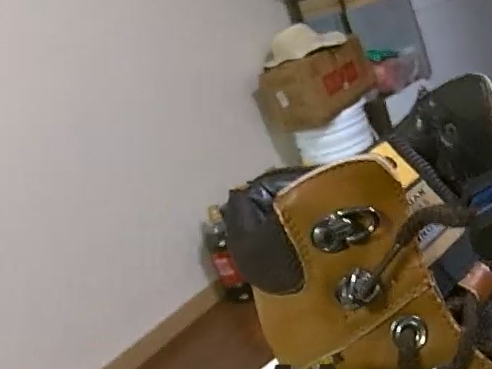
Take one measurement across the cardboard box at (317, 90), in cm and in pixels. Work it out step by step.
True size ≈ 25.6 cm
Edges: (304, 57), (329, 121)
Size in the image = √((329 − 304)² + (121 − 57)²) = 69 px
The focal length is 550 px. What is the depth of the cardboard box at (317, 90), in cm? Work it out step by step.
Distance from the camera = focal length × true size / size in the image = 550 × 25.6 / 69 = 204.1 cm
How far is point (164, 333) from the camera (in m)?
1.886
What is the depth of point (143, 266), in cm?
183.7
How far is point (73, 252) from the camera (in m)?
1.647
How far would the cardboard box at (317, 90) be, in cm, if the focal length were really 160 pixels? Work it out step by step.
Distance from the camera = focal length × true size / size in the image = 160 × 25.6 / 69 = 59.4 cm
